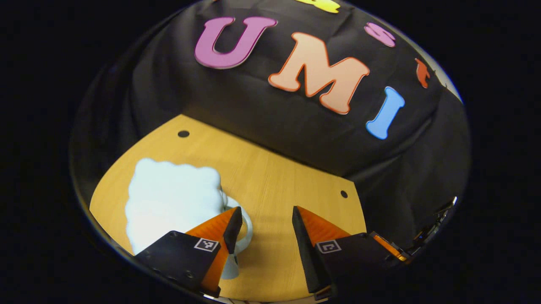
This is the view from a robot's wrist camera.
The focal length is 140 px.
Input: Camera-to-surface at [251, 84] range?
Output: I'd estimate 0.424 m.
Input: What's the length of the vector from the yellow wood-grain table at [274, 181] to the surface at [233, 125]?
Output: That's roughly 0.339 m.
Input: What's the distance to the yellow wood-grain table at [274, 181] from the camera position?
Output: I'd say 0.523 m.
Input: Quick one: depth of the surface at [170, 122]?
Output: It's roughly 0.536 m from the lens.
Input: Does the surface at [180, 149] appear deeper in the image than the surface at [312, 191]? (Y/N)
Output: N
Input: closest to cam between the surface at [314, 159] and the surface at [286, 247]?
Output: The closer one is the surface at [286, 247].
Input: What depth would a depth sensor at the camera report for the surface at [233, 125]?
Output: Maybe 0.588 m.
